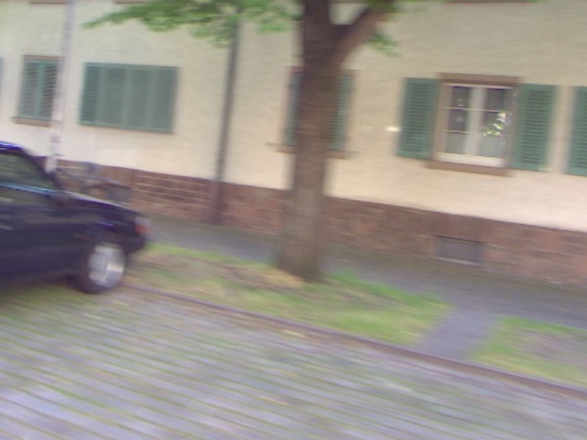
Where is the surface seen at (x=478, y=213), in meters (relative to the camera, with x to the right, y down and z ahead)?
(3.02, -0.13, 12.75)

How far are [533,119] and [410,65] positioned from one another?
2189 millimetres

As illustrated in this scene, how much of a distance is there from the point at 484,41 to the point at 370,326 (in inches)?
289

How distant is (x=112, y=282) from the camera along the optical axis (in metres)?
7.10

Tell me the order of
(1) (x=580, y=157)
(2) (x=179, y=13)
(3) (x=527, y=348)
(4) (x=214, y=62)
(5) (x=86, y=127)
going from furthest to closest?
(5) (x=86, y=127), (4) (x=214, y=62), (1) (x=580, y=157), (2) (x=179, y=13), (3) (x=527, y=348)

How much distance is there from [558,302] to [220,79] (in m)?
7.38

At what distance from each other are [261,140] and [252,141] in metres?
0.18

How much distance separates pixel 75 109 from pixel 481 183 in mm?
8707

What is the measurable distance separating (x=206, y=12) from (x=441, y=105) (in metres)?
5.94

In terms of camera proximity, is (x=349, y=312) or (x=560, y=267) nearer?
(x=349, y=312)

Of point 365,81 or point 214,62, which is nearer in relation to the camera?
point 365,81

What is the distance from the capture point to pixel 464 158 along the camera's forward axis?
42.6 ft

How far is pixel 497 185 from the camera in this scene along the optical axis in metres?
12.7

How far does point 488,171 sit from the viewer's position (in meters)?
12.6

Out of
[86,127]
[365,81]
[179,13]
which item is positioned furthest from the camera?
[86,127]

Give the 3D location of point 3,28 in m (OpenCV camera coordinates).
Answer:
(-7.03, -4.47, 16.37)

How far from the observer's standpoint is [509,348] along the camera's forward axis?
6995 mm

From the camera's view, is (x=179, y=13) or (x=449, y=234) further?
(x=449, y=234)

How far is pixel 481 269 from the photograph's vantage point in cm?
1268

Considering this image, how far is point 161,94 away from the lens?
1469 cm

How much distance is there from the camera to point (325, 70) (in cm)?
835

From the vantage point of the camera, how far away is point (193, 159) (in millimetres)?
14552

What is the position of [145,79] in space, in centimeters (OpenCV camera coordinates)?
(-322, -294, 1526)
